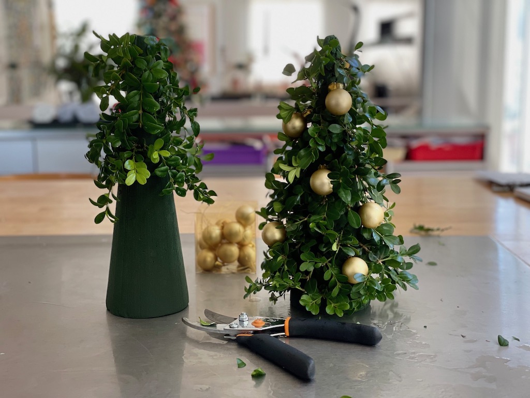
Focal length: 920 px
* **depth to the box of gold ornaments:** 1173 millimeters
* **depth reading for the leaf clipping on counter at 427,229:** 1397 millimeters
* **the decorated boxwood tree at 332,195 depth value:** 964 millimeters
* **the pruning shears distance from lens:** 935 millimeters
